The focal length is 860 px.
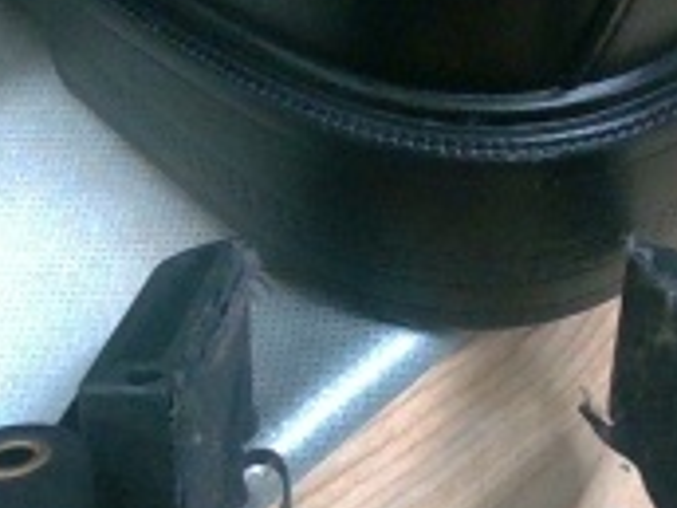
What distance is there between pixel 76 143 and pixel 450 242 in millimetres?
71

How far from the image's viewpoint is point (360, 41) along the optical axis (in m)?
0.097

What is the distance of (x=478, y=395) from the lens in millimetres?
123

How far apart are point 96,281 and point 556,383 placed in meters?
0.071

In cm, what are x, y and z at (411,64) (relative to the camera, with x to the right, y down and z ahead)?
(0.8, -2.1, 9.7)

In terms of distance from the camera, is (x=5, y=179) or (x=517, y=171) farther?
(x=5, y=179)

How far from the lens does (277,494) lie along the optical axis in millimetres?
114

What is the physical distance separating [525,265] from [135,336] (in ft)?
0.171

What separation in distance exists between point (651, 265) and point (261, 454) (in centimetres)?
5.6

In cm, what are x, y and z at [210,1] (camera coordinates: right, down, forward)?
(-1.6, -3.1, 10.6)

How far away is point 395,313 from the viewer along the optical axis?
0.398 ft

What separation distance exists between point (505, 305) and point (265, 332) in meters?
0.035

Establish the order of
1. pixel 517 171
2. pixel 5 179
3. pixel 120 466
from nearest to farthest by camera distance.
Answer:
pixel 120 466
pixel 517 171
pixel 5 179

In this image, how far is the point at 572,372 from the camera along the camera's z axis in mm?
125

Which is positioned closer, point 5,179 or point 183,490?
point 183,490

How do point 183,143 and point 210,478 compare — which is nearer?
point 210,478

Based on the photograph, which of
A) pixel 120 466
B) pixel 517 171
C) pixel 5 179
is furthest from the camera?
pixel 5 179

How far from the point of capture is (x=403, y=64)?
98mm

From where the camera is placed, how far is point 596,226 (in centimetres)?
9.7

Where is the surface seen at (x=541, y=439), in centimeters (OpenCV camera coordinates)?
(2.9, 2.6, 12.0)

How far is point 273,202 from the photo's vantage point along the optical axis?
0.380 ft

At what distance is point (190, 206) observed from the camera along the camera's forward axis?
0.454 ft

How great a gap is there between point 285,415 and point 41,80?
7.6 centimetres
